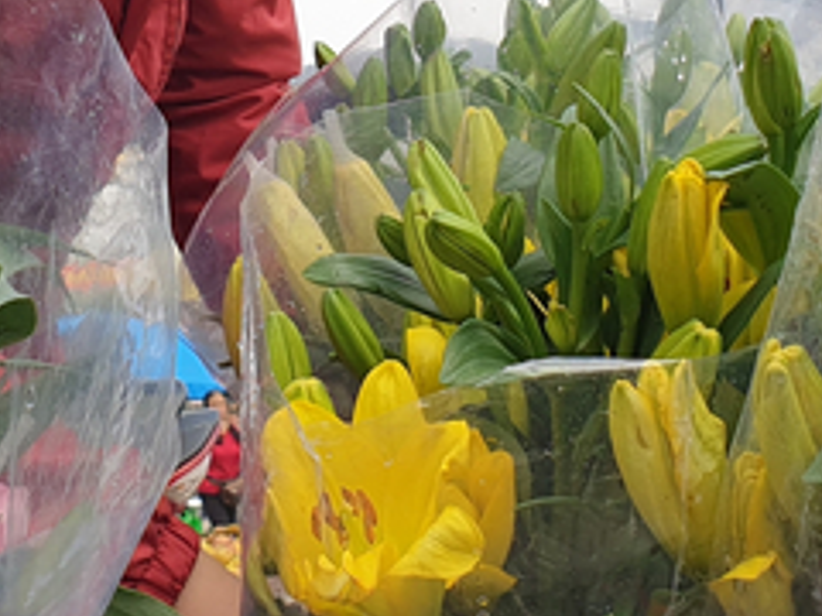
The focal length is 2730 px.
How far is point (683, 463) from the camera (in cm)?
127.2
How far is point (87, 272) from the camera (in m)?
1.28
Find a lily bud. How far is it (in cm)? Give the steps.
Pixel: (673, 463)
Opposite edges: (645, 367), (703, 573)
Size in the image = √((703 - 645)² + (573 - 367)²) = 214 px
Real size ≈ 10.0 cm
Distance from the camera = focal length · real size / size in the image = 2730 · 10.0 / 214 = 127.6 cm
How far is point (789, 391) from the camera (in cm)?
122.3
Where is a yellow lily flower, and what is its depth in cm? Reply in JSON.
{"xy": [385, 511], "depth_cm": 130.6}
